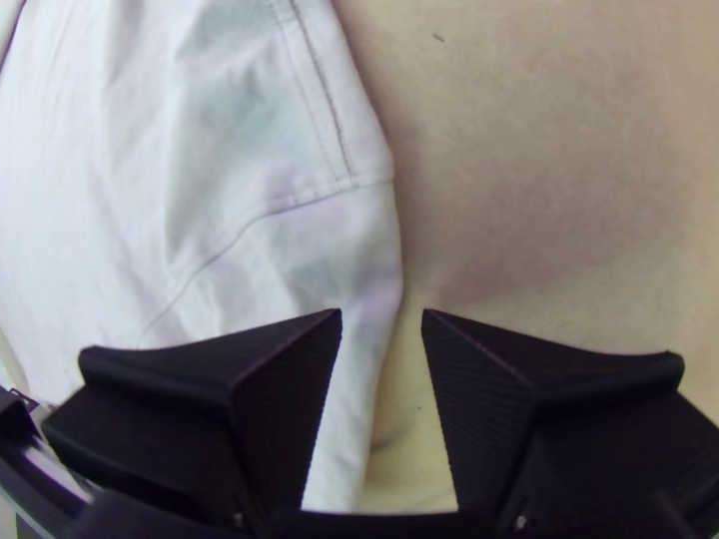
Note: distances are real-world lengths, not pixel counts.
Find the distance between the spot at pixel (323, 124) and the spot at pixel (123, 223). 115 millimetres
Depth of the spot at pixel (301, 244) from the viewer? 113 millimetres
What depth would a depth sensor at the camera report for the spot at pixel (323, 124)? 102 millimetres
Please report the distance between the lens and the spot at pixel (376, 265). 115 millimetres
